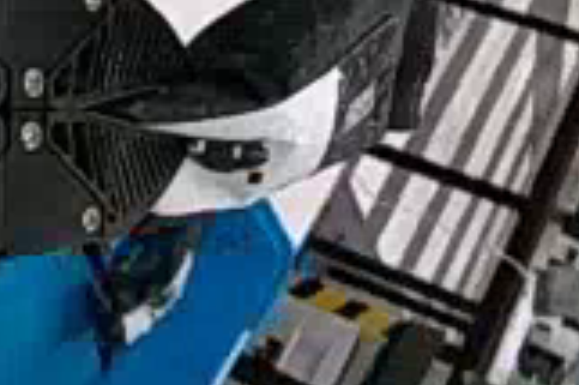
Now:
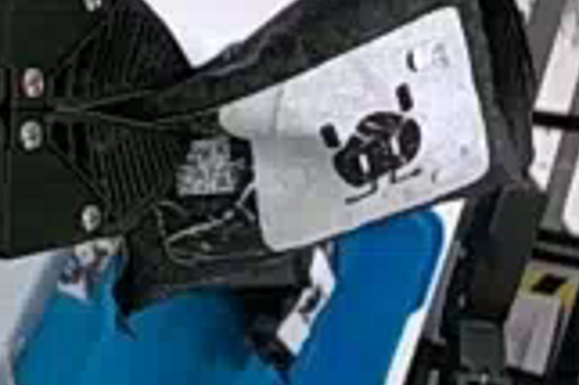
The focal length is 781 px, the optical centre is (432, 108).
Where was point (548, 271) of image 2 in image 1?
[353, 296]
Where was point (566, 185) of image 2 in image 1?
[386, 218]
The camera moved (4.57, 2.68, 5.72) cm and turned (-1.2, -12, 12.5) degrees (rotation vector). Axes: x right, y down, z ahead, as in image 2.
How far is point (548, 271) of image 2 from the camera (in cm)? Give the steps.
Match in image 1: (353, 296)
Lens distortion: small
Corrected for the turn = (353, 296) rotated by (1.2, 12, -12.5) degrees = (557, 275)
Parallax in x = 557 − 548 = 9 px, too small to triangulate
Depth by eye ≈ 283.5 cm
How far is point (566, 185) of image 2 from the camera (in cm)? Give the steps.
Match in image 1: (386, 218)
Lens distortion: small
Corrected for the turn = (386, 218) rotated by (1.2, 12, -12.5) degrees = (573, 192)
Parallax in x = 573 − 566 = 7 px, too small to triangulate
Depth by eye ≈ 377.7 cm
